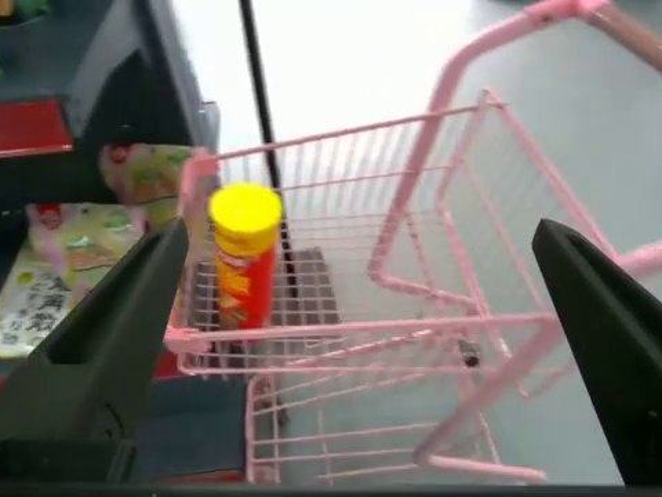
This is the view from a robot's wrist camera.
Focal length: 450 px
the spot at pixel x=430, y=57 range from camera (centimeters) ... 243.9
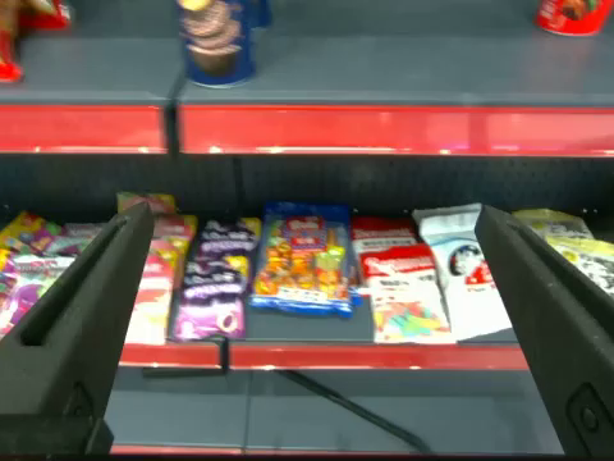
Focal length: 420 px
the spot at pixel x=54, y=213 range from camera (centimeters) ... 81.6
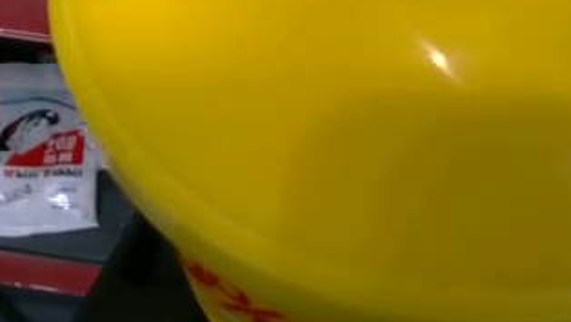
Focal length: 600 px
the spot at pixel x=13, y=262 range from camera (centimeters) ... 67.4
